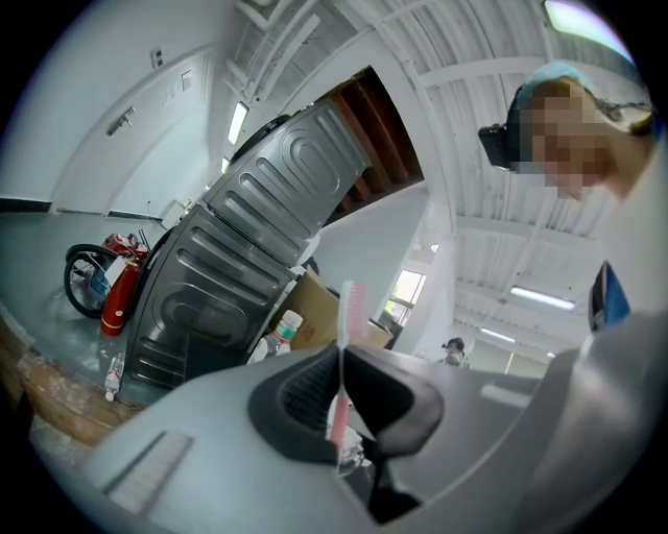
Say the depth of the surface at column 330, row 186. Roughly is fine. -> 0.76 m
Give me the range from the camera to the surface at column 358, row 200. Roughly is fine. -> 1.99 m
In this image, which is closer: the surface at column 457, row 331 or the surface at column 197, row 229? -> the surface at column 197, row 229
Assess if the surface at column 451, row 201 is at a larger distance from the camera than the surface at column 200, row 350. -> yes
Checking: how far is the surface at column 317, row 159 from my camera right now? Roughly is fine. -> 0.68 m
